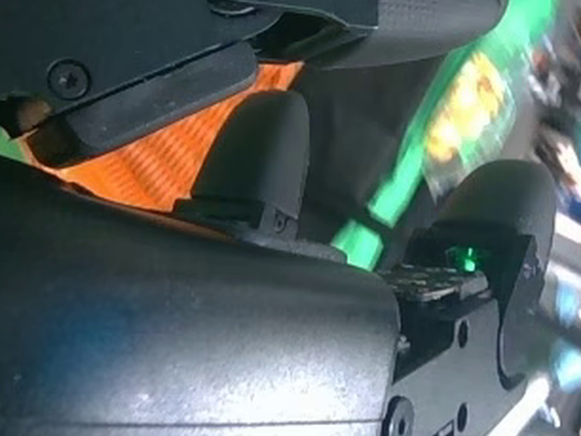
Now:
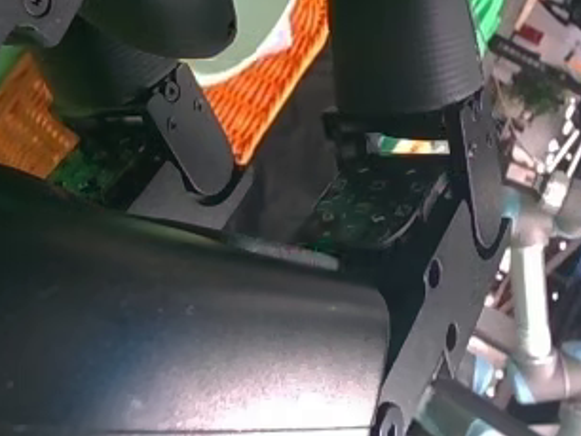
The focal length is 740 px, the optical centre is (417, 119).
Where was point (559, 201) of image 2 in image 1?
out of view
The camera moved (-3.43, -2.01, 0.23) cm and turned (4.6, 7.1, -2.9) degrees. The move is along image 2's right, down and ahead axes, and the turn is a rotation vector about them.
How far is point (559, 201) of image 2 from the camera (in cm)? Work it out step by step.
In image 1: out of view, so can't triangulate
Estimated depth: about 126.2 cm
